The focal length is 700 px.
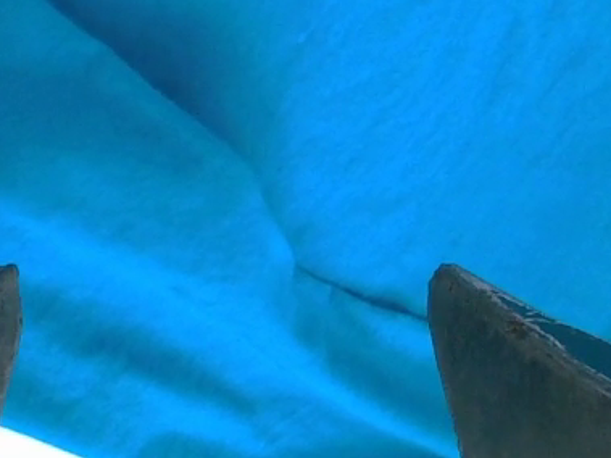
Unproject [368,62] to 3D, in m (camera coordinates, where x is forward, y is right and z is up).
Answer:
(0.190, 0.017, 0.046)

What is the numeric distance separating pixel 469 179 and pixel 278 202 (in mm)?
64

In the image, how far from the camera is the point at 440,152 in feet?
0.70

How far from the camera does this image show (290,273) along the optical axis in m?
0.21

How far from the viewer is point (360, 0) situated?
0.18 meters

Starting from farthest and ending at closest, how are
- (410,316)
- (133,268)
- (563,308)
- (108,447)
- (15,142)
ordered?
(563,308) → (410,316) → (108,447) → (133,268) → (15,142)

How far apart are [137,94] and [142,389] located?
0.09 metres

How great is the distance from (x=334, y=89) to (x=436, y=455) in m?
0.14

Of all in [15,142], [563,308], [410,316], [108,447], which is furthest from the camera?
[563,308]

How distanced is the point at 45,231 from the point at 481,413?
109 mm

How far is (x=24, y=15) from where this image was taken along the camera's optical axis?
0.486ft

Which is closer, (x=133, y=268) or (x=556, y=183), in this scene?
(x=133, y=268)

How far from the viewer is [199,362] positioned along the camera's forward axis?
0.673 feet

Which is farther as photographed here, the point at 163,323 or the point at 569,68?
the point at 569,68

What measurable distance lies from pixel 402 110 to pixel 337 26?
3.3cm

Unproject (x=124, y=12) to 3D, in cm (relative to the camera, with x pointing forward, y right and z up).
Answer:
(15.8, -4.3, 5.1)

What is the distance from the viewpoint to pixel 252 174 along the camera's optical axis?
0.19 meters

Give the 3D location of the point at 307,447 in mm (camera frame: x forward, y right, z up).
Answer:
(237, 0, -73)

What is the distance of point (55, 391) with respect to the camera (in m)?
0.19

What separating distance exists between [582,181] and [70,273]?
168mm

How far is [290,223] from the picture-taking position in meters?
0.20

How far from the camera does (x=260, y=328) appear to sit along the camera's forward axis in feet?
0.68

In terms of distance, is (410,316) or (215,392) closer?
(215,392)
